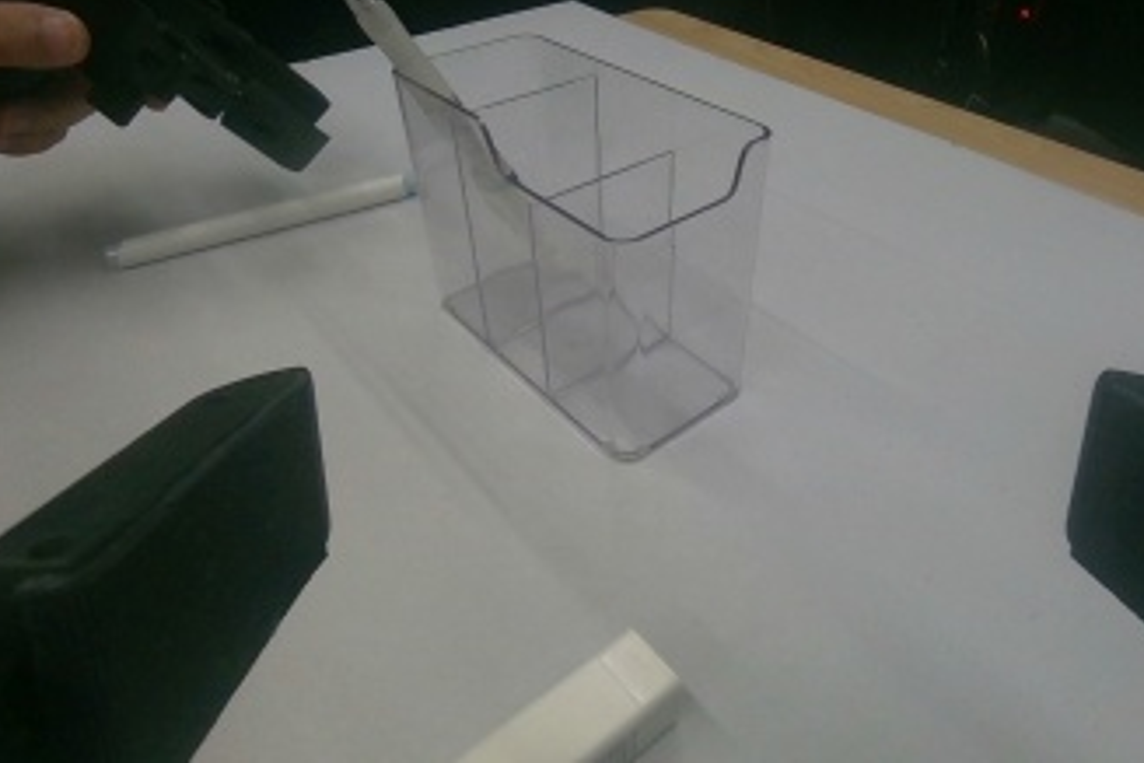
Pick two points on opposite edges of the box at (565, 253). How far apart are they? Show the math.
Physical span ≈ 12.2 cm
Edge pixels: (548, 396), (589, 58)
Apparent span = √((589 - 548)² + (396 - 58)²) = 340 px
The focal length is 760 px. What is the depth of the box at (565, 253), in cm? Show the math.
Distance from the camera = focal length · physical span / apparent span = 760 · 12.2 / 340 = 27.3 cm
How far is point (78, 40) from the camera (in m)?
0.284
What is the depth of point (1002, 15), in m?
1.834
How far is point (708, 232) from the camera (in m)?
0.221
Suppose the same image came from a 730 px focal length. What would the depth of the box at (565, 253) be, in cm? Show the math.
Distance from the camera = focal length · physical span / apparent span = 730 · 12.2 / 340 = 26.2 cm
